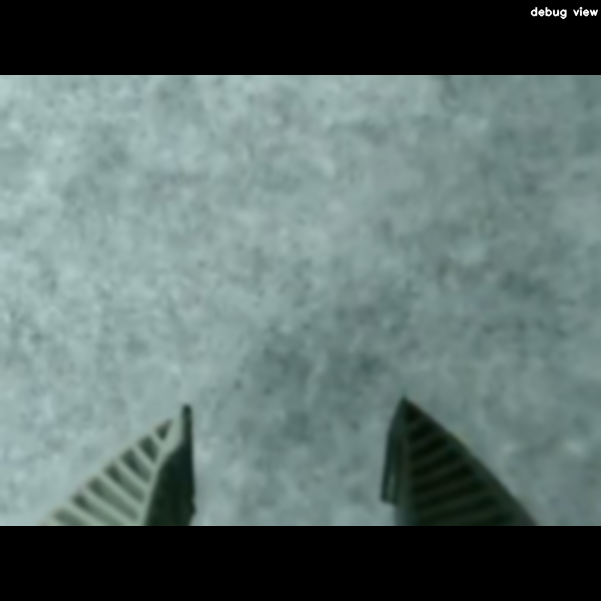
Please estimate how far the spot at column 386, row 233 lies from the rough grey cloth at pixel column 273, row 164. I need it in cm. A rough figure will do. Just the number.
3
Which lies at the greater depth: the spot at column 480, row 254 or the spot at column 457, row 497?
spot at column 480, row 254
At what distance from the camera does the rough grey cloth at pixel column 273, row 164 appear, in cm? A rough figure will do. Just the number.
15
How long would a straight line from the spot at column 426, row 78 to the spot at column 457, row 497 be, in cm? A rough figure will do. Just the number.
9
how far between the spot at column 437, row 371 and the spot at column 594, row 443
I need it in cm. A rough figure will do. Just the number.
4
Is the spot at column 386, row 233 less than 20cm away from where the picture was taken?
Yes
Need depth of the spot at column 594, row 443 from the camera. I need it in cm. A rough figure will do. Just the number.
15
